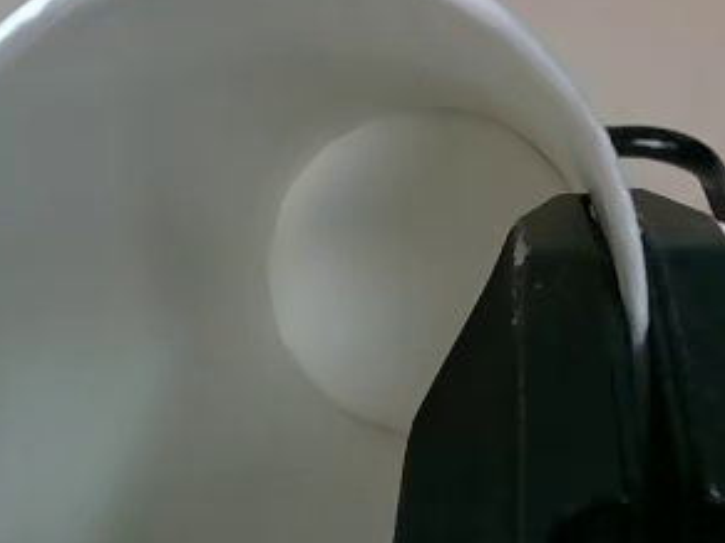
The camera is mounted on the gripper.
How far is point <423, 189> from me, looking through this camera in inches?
5.3

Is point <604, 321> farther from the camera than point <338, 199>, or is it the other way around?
point <338, 199>

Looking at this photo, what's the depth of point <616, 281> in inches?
2.8

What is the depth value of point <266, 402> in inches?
5.6

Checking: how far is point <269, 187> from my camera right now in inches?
5.4

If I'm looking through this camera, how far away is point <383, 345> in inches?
5.7

